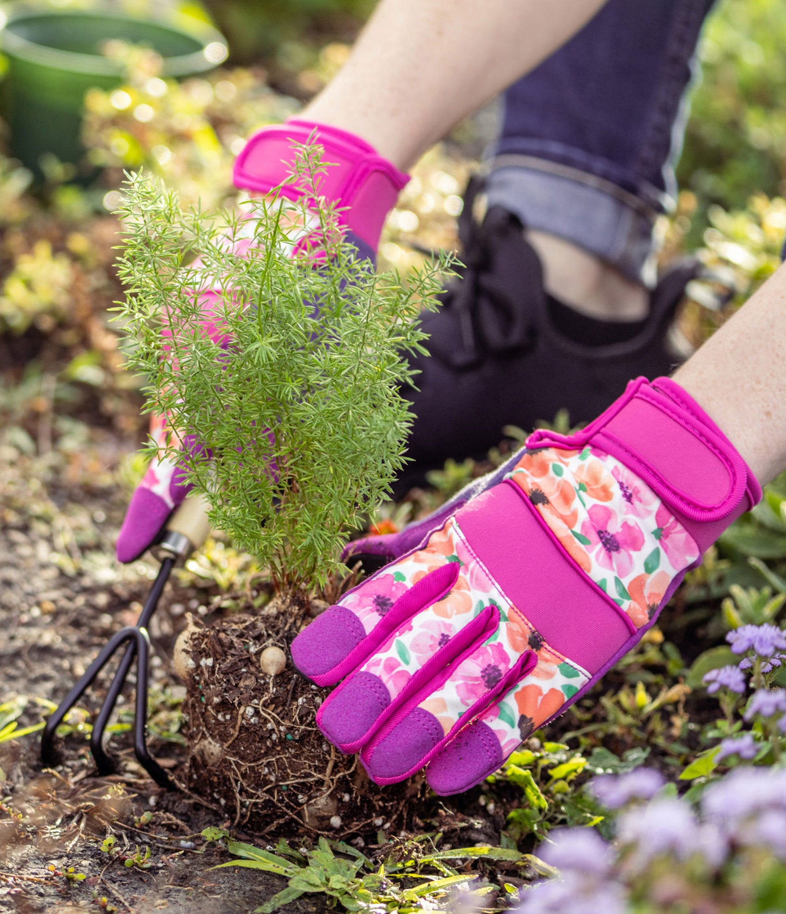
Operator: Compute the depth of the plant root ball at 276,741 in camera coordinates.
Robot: around 60.1 centimeters
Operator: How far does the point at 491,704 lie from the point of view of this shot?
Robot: around 59.1 centimeters
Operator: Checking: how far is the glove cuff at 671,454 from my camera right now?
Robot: around 61.6 centimeters
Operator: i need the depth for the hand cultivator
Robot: around 64.4 centimeters
